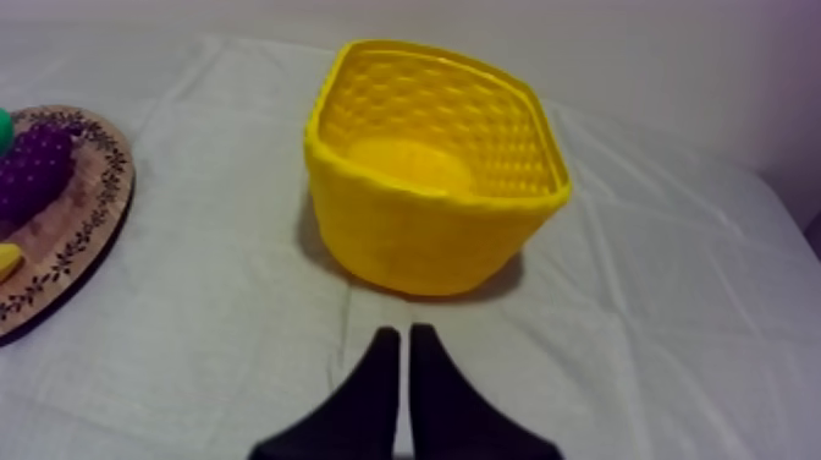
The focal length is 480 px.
how wide the basket at column 428, row 233 is?
(1) 6 in (2) 10 in
-> 1
distance from camera to the basket at column 428, row 233?
(1) 19 in (2) 11 in
-> 2
